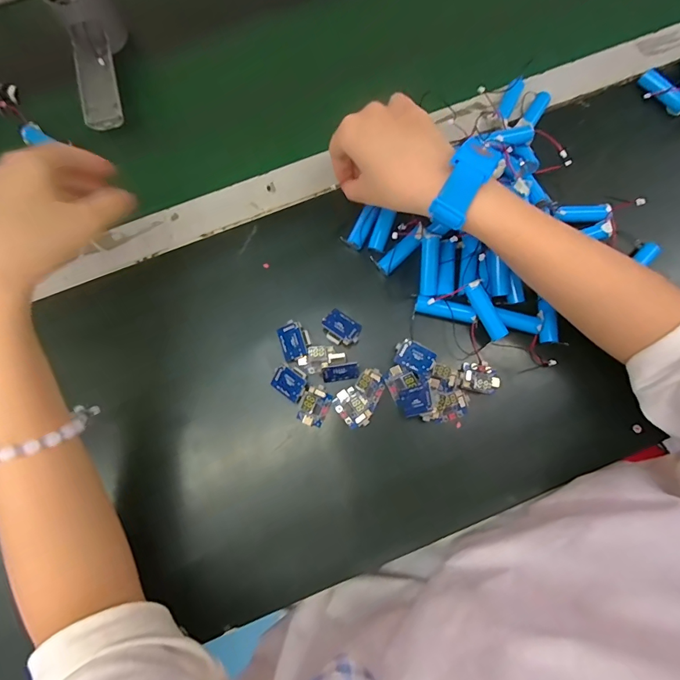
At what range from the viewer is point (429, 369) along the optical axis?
335 millimetres

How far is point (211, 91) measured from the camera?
554mm

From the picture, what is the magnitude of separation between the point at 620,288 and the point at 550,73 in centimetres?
25.0

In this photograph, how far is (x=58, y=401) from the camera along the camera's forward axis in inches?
10.14

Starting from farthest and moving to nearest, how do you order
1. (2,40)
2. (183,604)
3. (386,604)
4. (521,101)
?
(2,40) → (521,101) → (183,604) → (386,604)

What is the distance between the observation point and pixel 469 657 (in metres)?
0.20

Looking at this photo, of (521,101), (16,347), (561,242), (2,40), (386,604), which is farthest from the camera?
(2,40)

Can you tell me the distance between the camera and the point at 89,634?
0.756ft

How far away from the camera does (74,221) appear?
25.6cm

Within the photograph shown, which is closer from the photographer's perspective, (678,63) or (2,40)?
(678,63)

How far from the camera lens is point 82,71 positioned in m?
0.39

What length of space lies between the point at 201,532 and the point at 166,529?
1.32 inches

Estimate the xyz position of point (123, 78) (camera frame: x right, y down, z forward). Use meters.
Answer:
(-0.252, -0.304, 0.480)

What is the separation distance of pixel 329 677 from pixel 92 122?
46.5 cm

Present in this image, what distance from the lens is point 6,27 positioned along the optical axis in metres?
0.63

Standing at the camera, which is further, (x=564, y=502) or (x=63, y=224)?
(x=564, y=502)

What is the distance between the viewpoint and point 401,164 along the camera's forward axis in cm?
28.0

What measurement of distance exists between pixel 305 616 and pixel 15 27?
2.941 ft

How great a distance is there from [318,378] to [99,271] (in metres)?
0.21

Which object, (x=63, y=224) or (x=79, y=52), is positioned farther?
(x=79, y=52)

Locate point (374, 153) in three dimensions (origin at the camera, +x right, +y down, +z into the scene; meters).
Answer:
(0.023, -0.129, 0.285)

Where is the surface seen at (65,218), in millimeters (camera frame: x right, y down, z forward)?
(-167, -74, 252)

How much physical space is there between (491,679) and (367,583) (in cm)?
18.1
